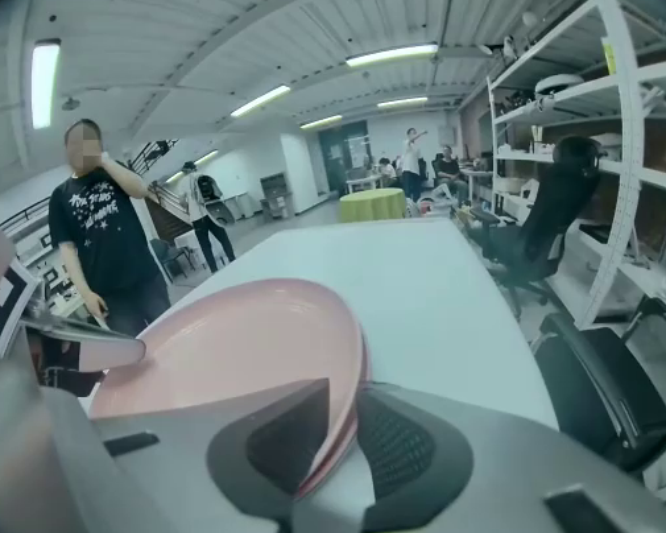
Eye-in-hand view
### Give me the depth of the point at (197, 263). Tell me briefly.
The range from the camera to the point at (197, 263) is 328.3 centimeters.

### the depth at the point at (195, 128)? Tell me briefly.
In camera coordinates, the point at (195, 128) has a depth of 354.0 centimeters.

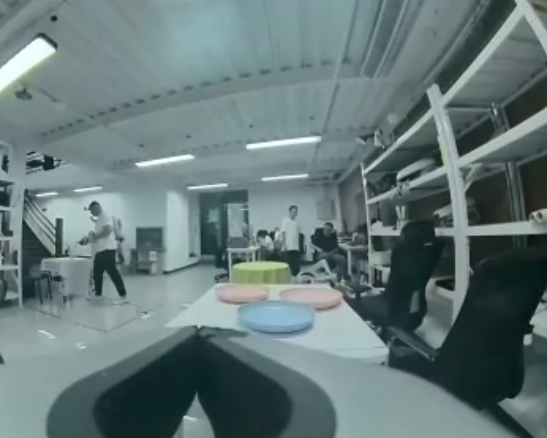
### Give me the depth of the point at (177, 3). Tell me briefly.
The range from the camera to the point at (177, 3) is 142.9 centimeters.

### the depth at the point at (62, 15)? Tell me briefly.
In camera coordinates, the point at (62, 15) has a depth of 105.8 centimeters.

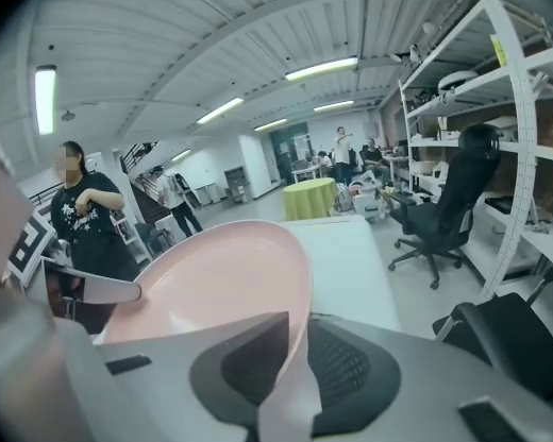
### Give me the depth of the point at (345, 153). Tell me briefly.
The range from the camera to the point at (345, 153) is 335.4 centimeters.

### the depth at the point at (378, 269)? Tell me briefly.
In camera coordinates, the point at (378, 269) has a depth of 25.1 centimeters.

